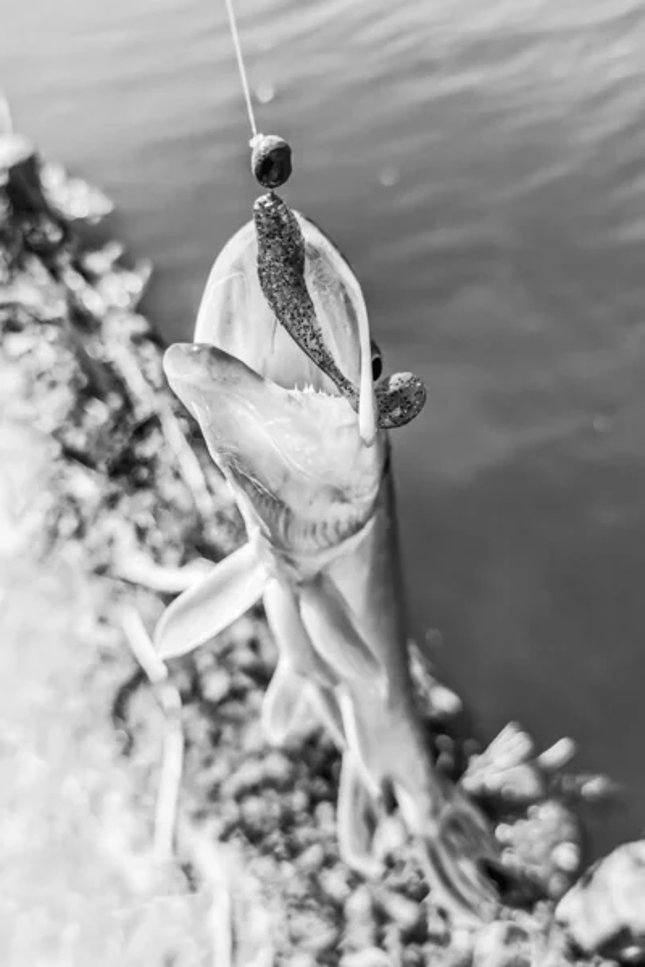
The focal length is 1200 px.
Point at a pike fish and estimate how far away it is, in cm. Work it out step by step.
Position in the image: (316, 537)
Endpoints: (258, 202), (458, 917)
Span in pixels = √((458 - 258)² + (917 - 202)²) = 742 px
Real span ≈ 32.0 cm
Depth = focal length × real span / span in pixels = 1200 × 32.0 / 742 = 51.8 cm
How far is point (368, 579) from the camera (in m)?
0.57
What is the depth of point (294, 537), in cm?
51.3
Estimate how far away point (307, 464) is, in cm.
48.3
